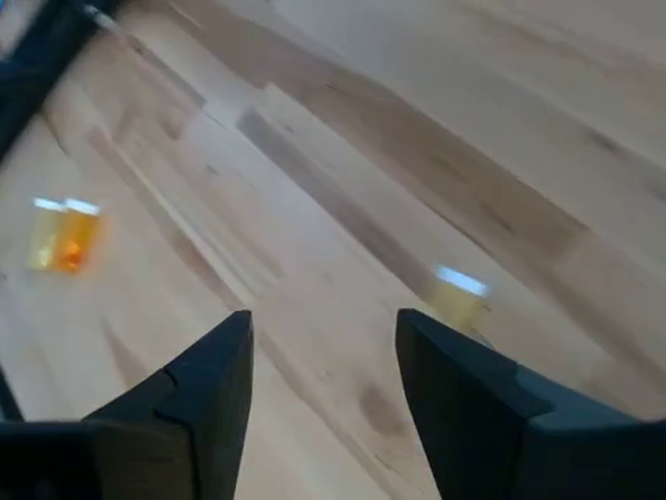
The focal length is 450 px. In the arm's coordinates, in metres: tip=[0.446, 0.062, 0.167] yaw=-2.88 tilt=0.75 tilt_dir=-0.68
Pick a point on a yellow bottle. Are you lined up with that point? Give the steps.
Yellow bottle: at (457, 295)
Where the gripper would land, going straight down: (452, 342)
Gap right in the image ≈ 0.005 m
Gap up in the image ≈ 0.026 m
Image right, in the arm's axes = (cos(yaw), sin(yaw)) = (cos(-2.88), sin(-2.88)) = (-0.966, -0.259)
Image up, in the arm's axes = (-sin(yaw), cos(yaw)) = (0.259, -0.966)
Move = gap right × image right + gap up × image up = 0.005 × (-0.966, -0.259) + 0.026 × (0.259, -0.966) = (0.002, -0.026) m
Target = tip + move = (0.446, 0.062) + (0.002, -0.026) = (0.448, 0.036) m
Length of the move = √(0.002² + (-0.026)²) = 0.026 m
Lined up (within 0.02 m)? 0.026 ≥ 0.02, so no
